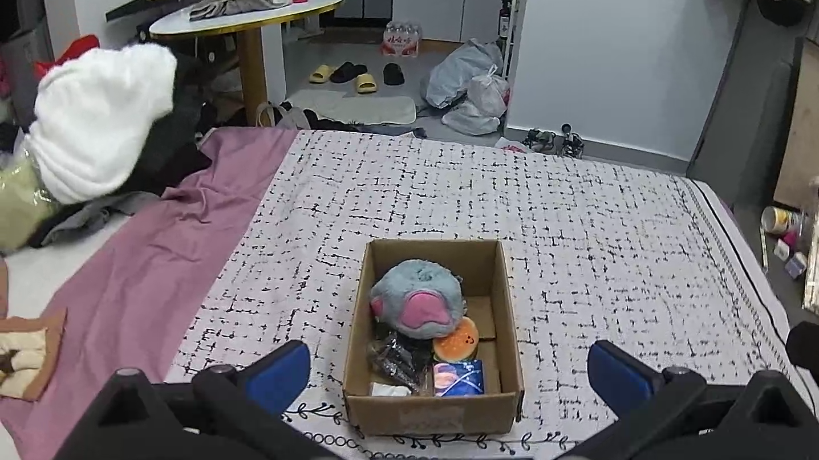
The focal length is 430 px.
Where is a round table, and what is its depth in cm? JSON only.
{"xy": [251, 19], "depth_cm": 78.7}
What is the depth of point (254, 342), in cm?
47.4
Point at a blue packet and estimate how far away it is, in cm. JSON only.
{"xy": [459, 378], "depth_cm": 42.7}
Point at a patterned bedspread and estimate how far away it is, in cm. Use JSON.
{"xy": [570, 227], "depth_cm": 69.6}
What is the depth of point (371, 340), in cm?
45.2
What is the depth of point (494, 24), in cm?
258.6
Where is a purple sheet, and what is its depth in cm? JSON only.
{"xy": [142, 249], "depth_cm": 57.2}
